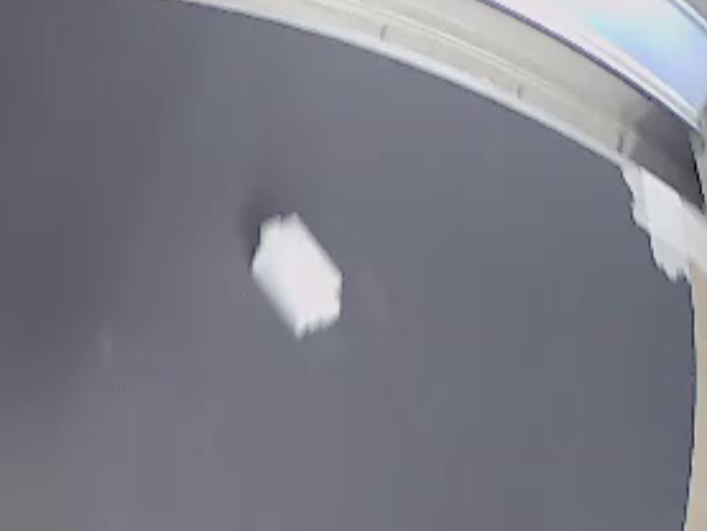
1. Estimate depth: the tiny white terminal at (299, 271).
7.9 inches
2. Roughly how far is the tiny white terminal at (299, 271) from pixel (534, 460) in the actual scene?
3.9 inches
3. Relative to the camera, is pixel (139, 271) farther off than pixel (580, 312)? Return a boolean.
false
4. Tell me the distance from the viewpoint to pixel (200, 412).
7.7 inches
